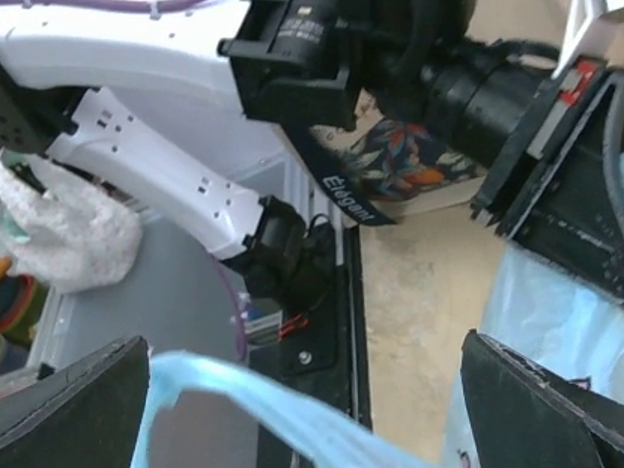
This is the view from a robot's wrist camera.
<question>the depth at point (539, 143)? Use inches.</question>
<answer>11.7</answer>
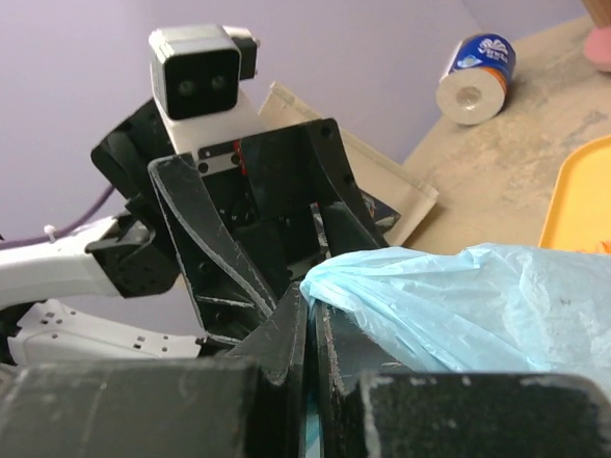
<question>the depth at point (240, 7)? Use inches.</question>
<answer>27.7</answer>
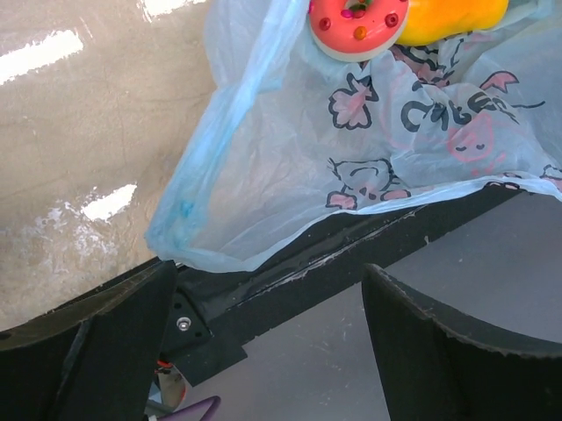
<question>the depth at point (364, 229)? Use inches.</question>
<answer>14.0</answer>
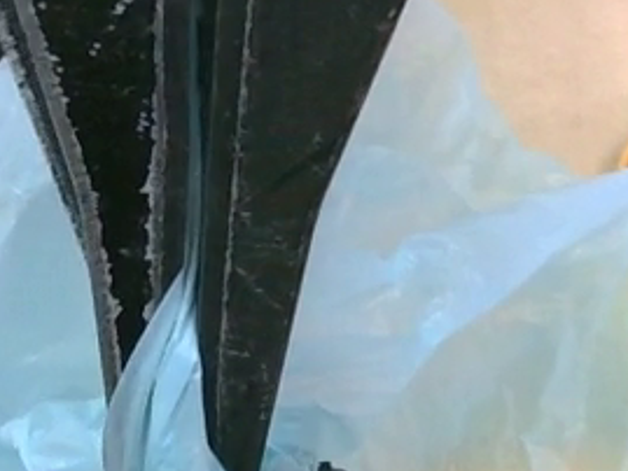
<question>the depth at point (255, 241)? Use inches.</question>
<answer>3.2</answer>
